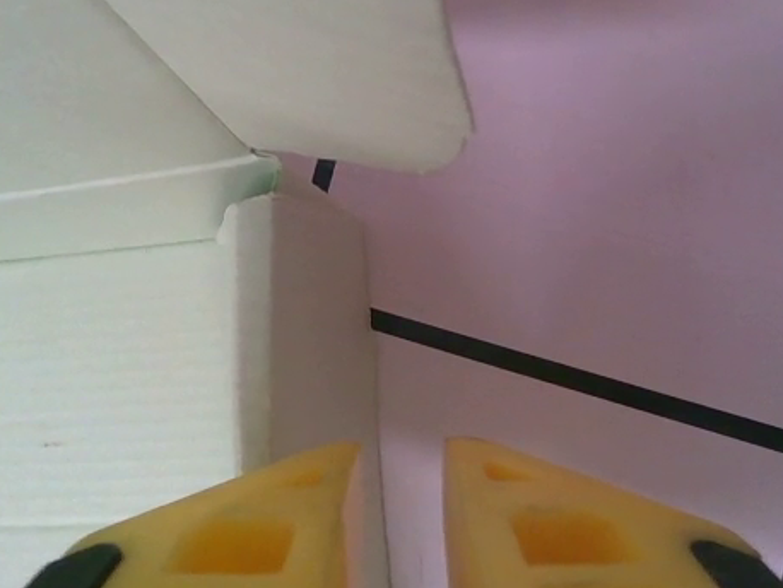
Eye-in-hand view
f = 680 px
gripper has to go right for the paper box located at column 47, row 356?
No.

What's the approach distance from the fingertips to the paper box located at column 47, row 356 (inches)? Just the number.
2.2

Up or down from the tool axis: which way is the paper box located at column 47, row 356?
down

